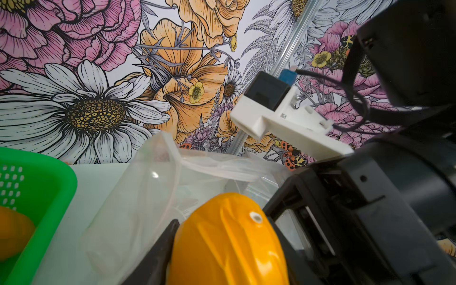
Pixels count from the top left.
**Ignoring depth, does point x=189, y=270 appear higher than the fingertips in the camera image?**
No.

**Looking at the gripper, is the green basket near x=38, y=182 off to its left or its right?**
From the hand's current position, the green basket near x=38, y=182 is to the left.

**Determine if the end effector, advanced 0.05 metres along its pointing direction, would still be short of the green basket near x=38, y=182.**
yes

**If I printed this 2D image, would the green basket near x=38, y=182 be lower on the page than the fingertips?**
No.

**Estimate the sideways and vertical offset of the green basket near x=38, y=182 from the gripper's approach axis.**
To line the gripper up with the green basket near x=38, y=182 in its own frame, it should move 0.266 metres to the left and 0.070 metres down.

